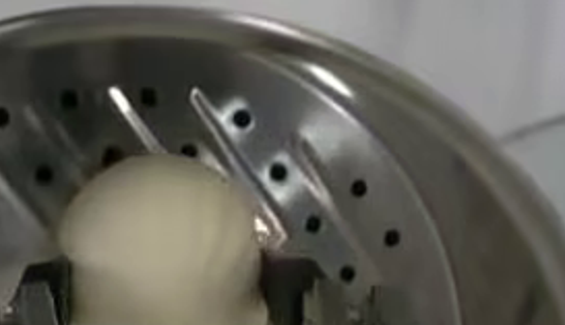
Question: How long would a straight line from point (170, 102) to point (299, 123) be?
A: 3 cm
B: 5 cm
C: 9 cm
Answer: B

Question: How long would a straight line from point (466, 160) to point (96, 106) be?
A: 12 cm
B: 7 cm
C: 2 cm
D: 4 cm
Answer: A

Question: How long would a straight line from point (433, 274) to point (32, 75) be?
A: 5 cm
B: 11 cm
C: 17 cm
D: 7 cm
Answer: C

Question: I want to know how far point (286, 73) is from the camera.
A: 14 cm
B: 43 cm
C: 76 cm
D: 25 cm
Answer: D

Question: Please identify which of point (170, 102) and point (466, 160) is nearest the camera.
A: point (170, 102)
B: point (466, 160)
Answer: B

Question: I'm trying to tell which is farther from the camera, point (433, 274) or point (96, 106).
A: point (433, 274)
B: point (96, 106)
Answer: A

